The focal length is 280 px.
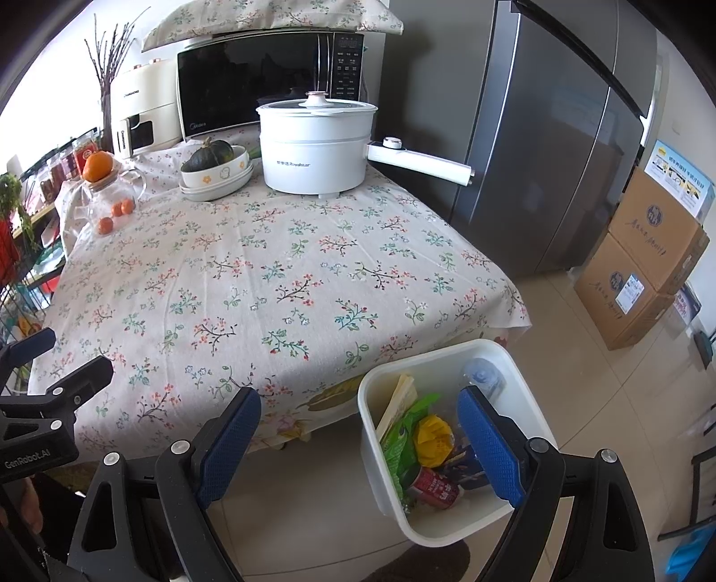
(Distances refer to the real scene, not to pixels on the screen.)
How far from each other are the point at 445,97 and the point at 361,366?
24.89 inches

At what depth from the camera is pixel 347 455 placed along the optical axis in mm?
484

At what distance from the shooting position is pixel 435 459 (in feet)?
1.245

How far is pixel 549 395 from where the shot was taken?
22.94 inches

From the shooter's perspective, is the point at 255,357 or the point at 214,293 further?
the point at 214,293

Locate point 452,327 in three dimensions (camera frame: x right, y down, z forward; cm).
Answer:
(11.8, 1.5, 33.5)

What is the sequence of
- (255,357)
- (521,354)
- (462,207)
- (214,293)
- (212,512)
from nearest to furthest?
(255,357) → (214,293) → (212,512) → (462,207) → (521,354)

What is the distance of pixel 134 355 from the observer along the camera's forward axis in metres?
0.242

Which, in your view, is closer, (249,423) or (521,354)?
(249,423)

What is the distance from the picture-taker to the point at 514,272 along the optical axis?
0.780 m

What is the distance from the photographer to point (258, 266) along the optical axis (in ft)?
1.151

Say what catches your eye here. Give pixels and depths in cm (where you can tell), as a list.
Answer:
- white bin (512, 370): 33.2 cm
- fridge (560, 134): 41.3 cm
- red can (436, 488): 33.3 cm
- clear bottle (486, 376)
- green wrapper (403, 439): 33.3 cm

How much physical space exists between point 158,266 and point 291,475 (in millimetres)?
436

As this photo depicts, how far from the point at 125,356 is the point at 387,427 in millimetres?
332

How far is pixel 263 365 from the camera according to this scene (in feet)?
0.838

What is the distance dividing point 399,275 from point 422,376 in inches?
5.43

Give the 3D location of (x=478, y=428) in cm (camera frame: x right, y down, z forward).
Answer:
(4.4, 4.3, 9.0)

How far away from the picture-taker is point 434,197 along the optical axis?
2.162 feet
